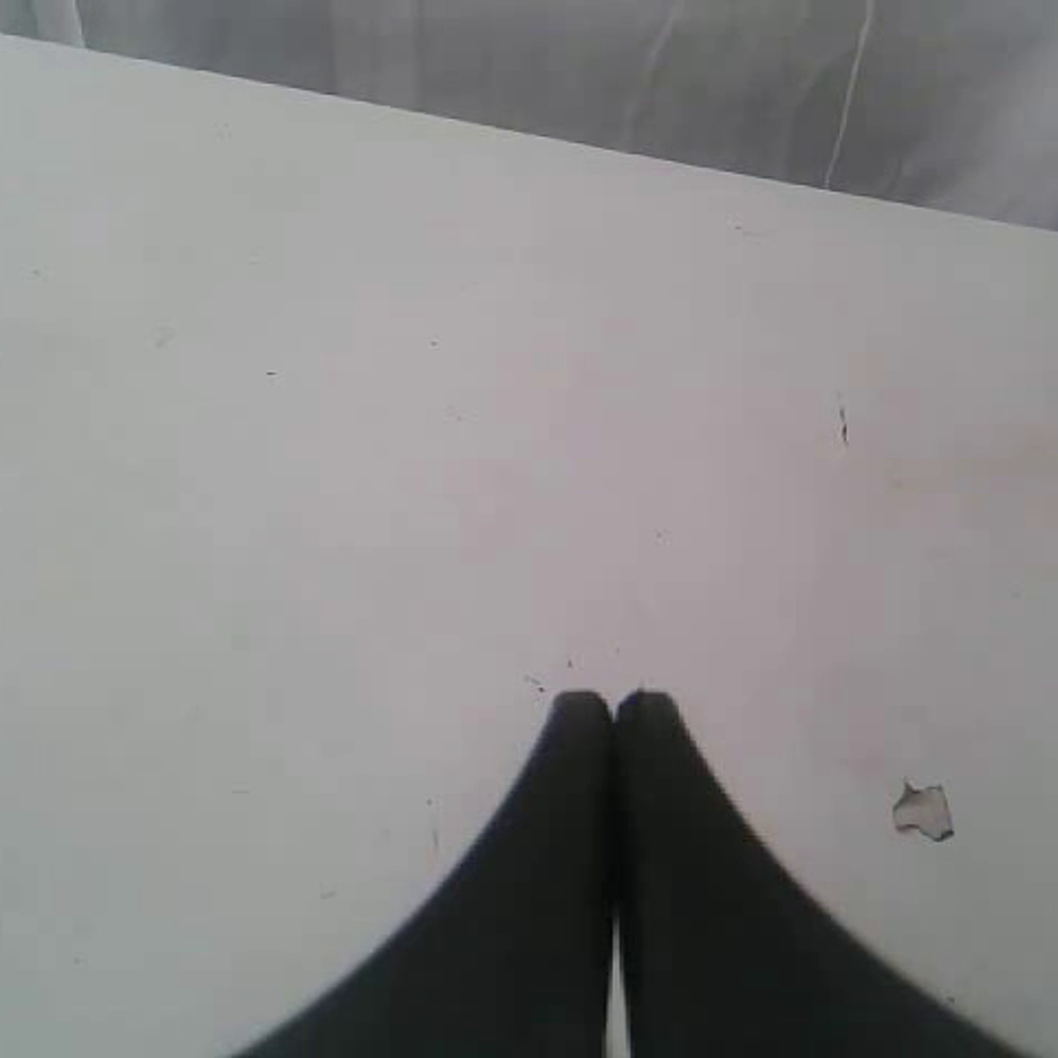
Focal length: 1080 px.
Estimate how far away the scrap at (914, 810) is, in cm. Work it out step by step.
True span ≈ 2.0 cm
Edge pixels: (891, 807), (950, 815)
Span in the image = √((950 - 891)² + (815 - 807)²) = 60 px
Distance from the camera = focal length · true span / span in the image = 1080 · 2.0 / 60 = 36.0 cm
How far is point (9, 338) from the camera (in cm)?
49.4
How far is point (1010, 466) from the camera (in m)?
0.53
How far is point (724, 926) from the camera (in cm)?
7.3
